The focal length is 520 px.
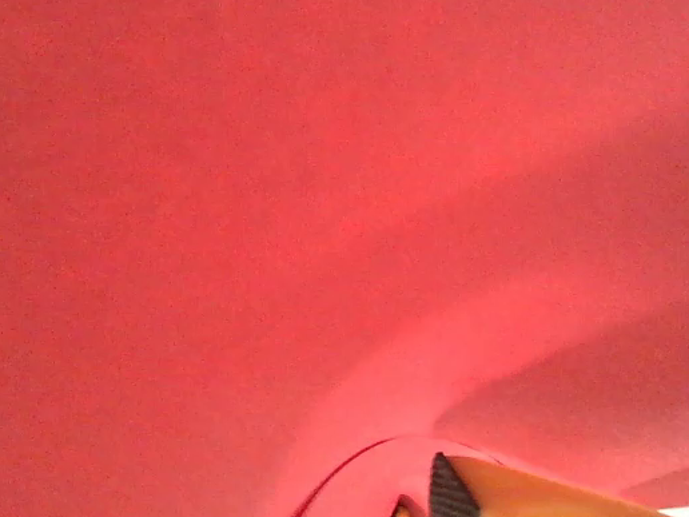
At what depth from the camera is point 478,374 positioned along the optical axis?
4.02 inches

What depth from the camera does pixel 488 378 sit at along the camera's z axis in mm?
103

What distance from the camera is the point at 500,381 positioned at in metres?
0.103

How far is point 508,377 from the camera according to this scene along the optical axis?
0.102 m

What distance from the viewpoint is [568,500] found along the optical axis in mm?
72

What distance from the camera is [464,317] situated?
0.313 ft

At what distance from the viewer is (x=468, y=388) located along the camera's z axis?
4.10 inches

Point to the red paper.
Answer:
[291,201]
